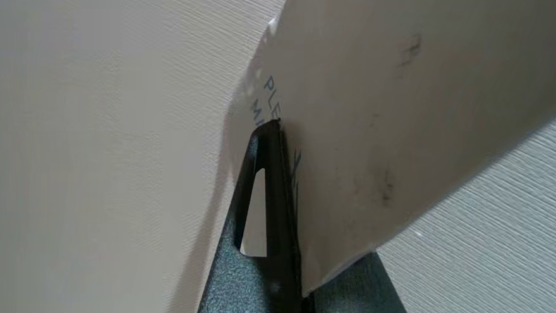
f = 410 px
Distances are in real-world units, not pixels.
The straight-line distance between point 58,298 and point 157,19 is 22.6 cm.
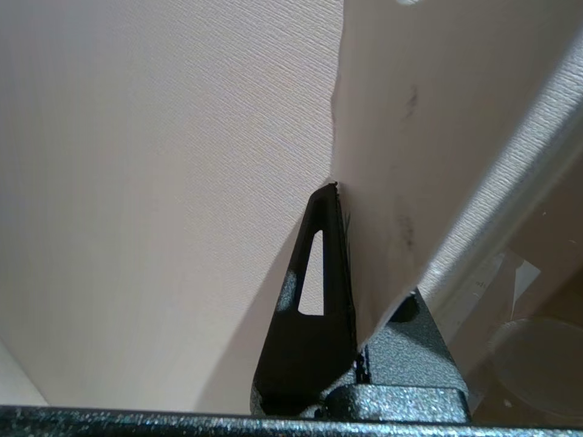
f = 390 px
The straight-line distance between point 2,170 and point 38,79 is 19.9 cm.
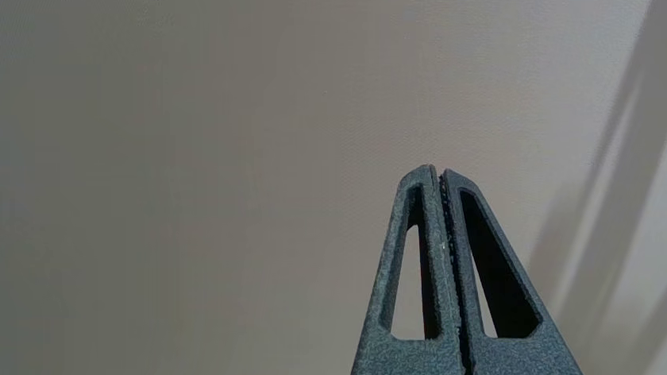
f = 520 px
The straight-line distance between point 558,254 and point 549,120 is 15.5 cm.
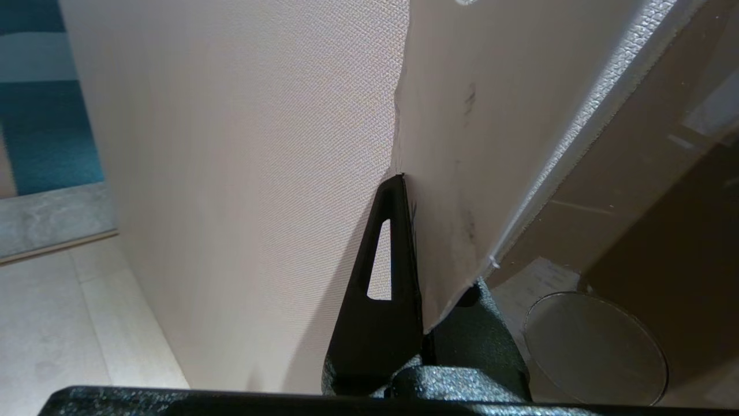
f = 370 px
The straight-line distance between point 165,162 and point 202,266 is 13.0 cm.
